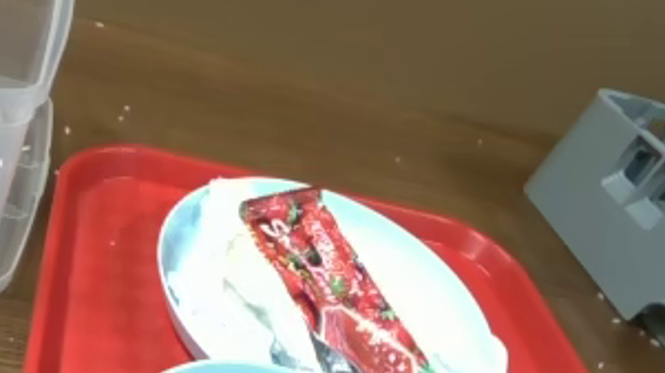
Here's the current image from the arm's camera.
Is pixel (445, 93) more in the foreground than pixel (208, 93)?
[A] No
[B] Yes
[A]

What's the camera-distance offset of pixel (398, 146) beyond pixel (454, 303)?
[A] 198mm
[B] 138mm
[A]

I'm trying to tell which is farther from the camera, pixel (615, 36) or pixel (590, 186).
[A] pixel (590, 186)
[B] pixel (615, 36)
[B]

